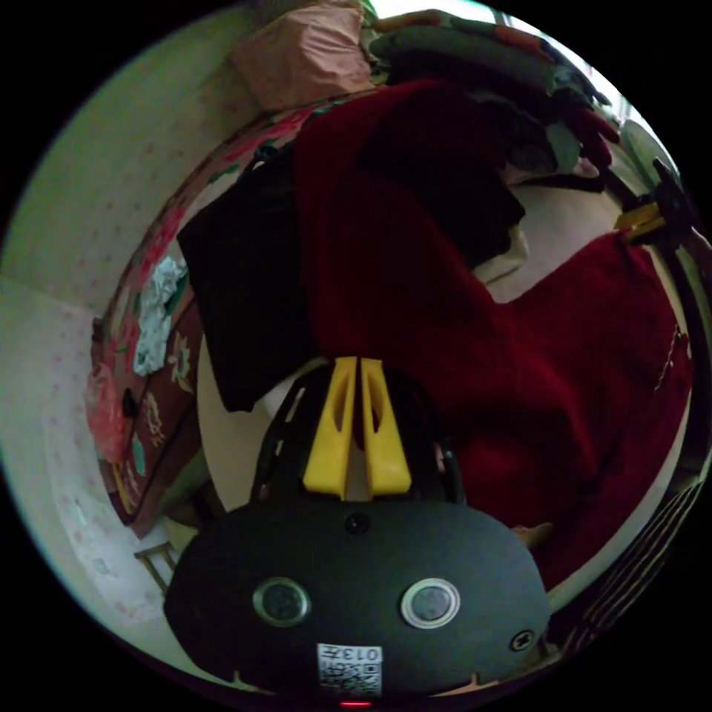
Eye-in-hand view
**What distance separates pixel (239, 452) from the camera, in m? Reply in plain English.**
That's 0.250 meters.

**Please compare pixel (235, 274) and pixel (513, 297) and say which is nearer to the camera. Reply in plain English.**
Pixel (235, 274), it seems.

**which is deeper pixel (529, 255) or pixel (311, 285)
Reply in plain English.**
It would be pixel (529, 255).

